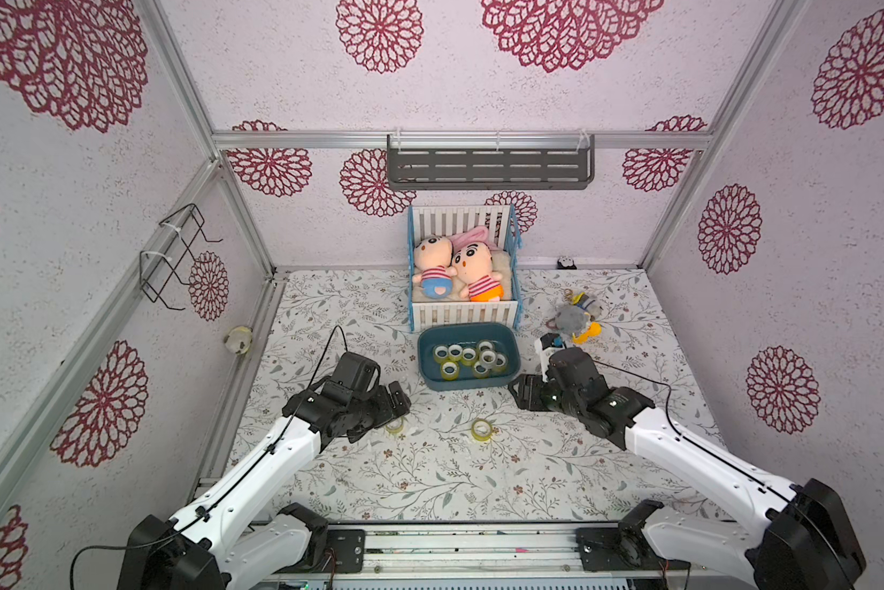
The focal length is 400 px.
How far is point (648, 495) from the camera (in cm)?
82.2
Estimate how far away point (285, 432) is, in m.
0.530
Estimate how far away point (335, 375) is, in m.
0.637
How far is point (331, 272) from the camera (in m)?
1.234
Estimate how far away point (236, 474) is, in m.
0.472
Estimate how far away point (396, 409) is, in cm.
73.3
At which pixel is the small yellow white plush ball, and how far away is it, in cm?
(239, 338), 104.7 cm
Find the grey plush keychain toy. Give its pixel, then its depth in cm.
(569, 318), 103.6 cm
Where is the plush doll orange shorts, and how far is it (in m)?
(473, 266), 1.041 m
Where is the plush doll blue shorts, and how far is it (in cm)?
(433, 258), 108.2 cm
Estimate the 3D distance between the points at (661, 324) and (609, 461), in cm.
45.0
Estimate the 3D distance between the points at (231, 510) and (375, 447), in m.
0.469
